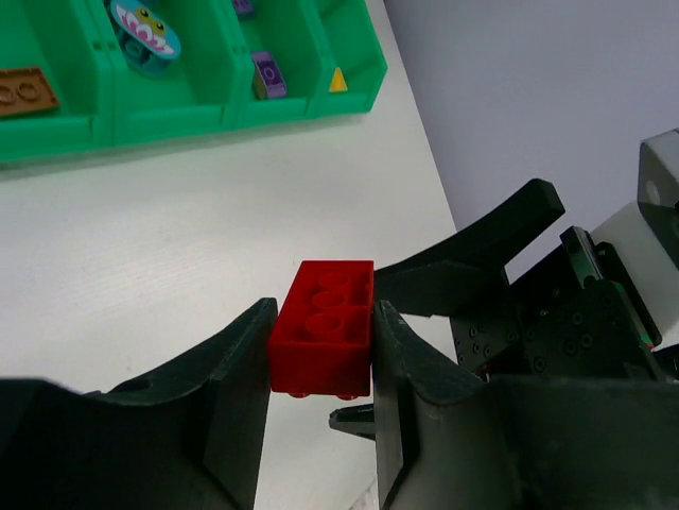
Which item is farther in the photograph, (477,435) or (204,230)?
(204,230)

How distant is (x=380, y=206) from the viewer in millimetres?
611

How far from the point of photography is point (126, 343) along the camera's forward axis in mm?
340

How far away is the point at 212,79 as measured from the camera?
0.39 metres

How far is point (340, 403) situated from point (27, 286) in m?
0.34

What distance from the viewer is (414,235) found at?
2.167 ft

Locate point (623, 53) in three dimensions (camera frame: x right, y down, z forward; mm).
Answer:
(400, -288, 569)

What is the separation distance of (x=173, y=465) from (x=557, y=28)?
0.75 metres

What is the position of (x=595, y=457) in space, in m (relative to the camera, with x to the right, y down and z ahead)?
(0.019, 0.015, 0.031)

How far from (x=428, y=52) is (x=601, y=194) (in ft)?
1.24

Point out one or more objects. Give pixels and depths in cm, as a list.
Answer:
- red brick [329, 319]: 13.1 cm

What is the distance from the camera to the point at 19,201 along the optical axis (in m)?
0.30

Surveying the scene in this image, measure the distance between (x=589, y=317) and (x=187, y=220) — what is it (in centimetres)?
34.1

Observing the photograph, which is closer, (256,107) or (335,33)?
(256,107)

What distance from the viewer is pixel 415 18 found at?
0.73 m

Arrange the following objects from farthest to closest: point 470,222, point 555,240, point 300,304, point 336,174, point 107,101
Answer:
point 470,222 > point 555,240 > point 336,174 > point 107,101 > point 300,304

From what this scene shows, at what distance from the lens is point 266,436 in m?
0.42

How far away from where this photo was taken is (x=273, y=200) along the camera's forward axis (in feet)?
1.55
